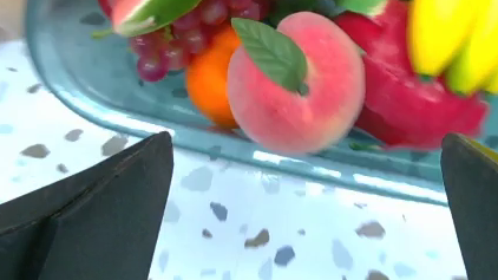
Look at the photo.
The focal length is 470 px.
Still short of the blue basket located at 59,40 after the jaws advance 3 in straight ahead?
Yes
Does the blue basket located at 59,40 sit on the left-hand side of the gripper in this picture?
Yes
